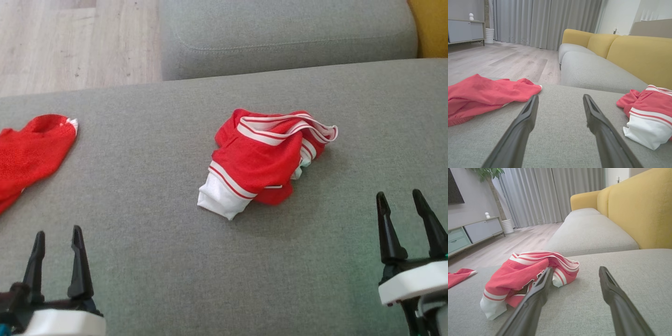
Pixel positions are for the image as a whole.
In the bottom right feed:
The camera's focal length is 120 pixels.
what is distance of the yellow backrest at x=669, y=207 to the camera -> Depth: 0.414 m.
What's the z-distance of pixel x=591, y=260 from the camera? -> I'd say 0.386 m.
what's the real distance the yellow backrest at x=669, y=207 to pixel x=581, y=326 -> Approximately 0.558 m.
Please report the distance between the lens and pixel x=570, y=226. -> The depth is 1.021 m.
Pixel x=586, y=294 — depth? -> I'd estimate 0.244 m.
Say whether pixel x=663, y=194 sits closer to the lens than pixel x=581, y=326 does. -> no
Tell me the depth offset from pixel x=507, y=298 to pixel x=589, y=255. -> Around 0.206 m, I think.
